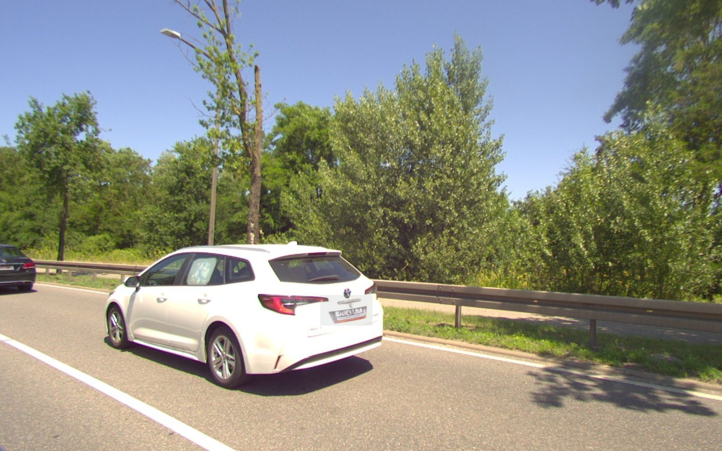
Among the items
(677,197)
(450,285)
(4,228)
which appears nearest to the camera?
(450,285)

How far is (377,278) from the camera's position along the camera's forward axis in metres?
4.13

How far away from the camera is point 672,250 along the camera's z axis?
10490 millimetres

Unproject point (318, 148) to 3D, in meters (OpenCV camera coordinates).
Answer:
(-2.48, -4.38, 26.42)

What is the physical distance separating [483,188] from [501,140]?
6.59 feet

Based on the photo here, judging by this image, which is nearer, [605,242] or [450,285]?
[450,285]

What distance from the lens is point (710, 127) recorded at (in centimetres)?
1629

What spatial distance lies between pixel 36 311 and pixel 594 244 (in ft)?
46.1

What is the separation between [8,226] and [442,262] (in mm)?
44372

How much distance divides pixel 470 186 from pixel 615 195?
12.9 ft

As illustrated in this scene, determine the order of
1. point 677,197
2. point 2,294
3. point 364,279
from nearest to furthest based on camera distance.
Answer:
point 364,279 → point 677,197 → point 2,294

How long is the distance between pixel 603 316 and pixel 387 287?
302cm

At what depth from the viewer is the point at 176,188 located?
115 ft

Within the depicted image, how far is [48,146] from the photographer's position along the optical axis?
61.0 feet

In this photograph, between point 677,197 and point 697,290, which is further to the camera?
point 697,290

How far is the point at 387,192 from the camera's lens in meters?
14.2

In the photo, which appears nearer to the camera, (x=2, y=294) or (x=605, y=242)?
(x=605, y=242)

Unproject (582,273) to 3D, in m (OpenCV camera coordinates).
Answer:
(5.77, 1.21, 11.69)

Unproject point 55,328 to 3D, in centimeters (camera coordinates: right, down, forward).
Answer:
(-537, 177, 782)

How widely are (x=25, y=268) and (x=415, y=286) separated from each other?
12810 mm

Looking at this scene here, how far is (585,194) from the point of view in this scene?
11.7 metres

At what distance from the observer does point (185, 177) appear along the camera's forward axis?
34.6 metres

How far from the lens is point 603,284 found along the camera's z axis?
479 inches
